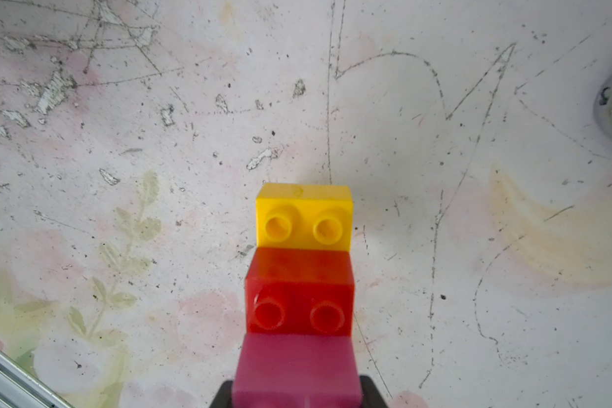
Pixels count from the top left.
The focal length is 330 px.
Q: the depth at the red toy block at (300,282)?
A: Somewhere near 9.5 cm.
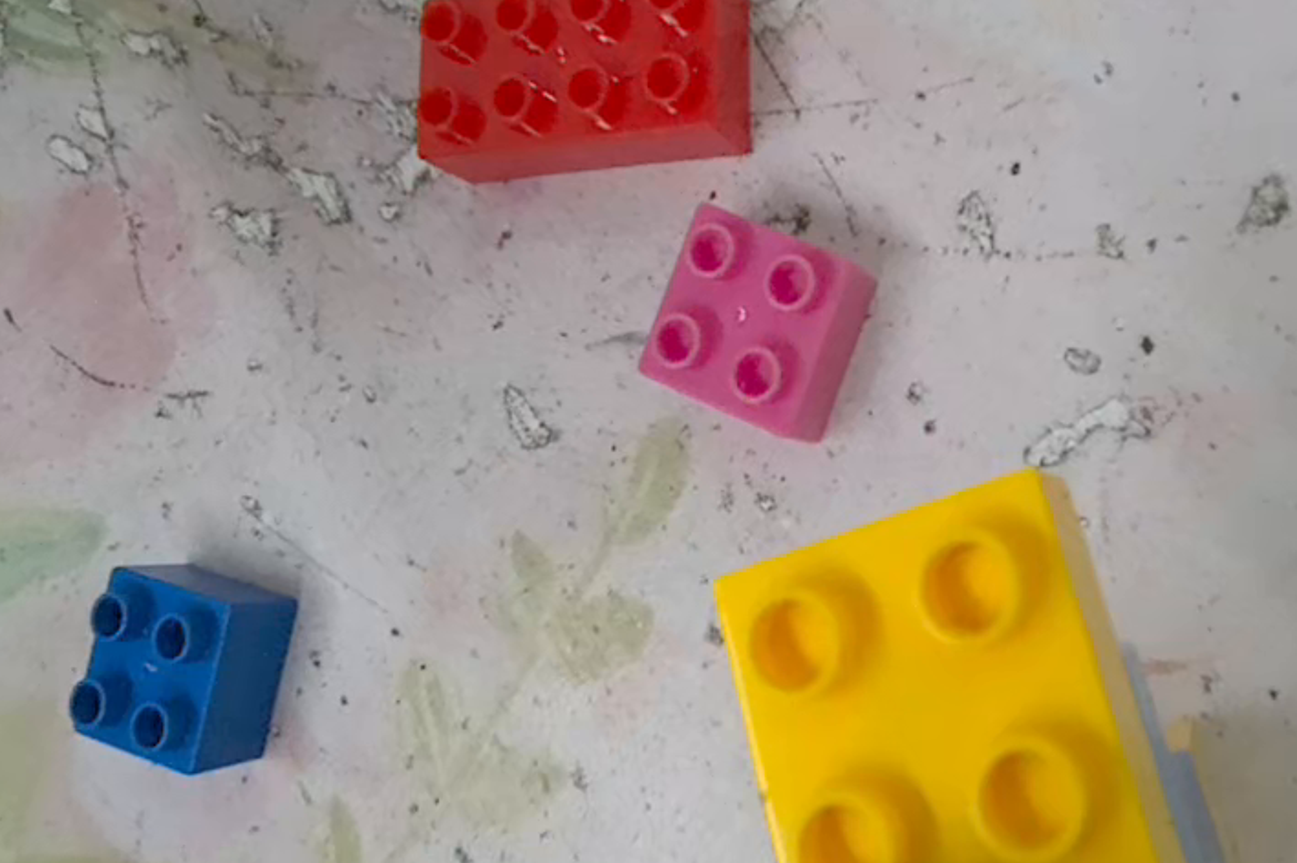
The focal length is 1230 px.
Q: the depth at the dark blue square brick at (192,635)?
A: Somewhere near 23.7 cm.
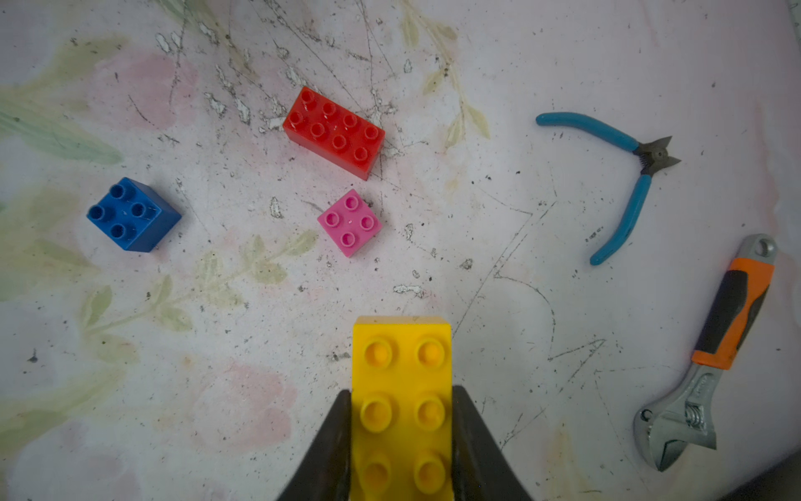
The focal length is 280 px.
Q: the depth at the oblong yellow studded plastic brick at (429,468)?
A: Somewhere near 8.4 cm.
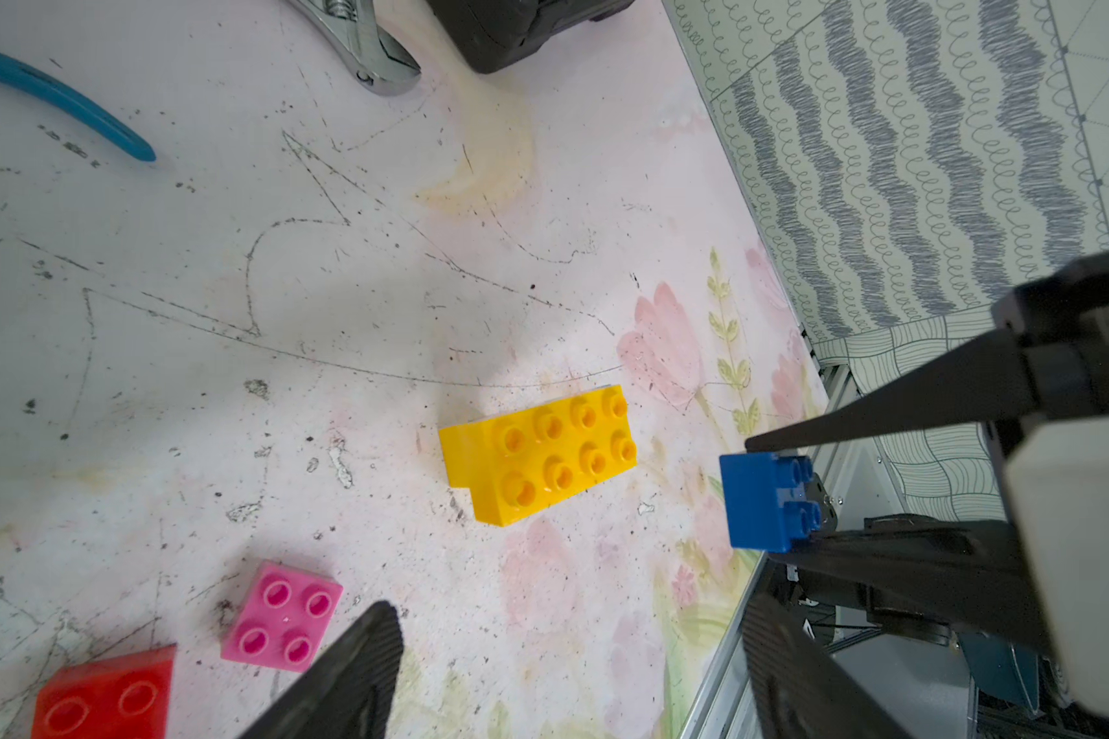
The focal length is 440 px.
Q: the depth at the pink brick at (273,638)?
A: Somewhere near 17.1 cm.
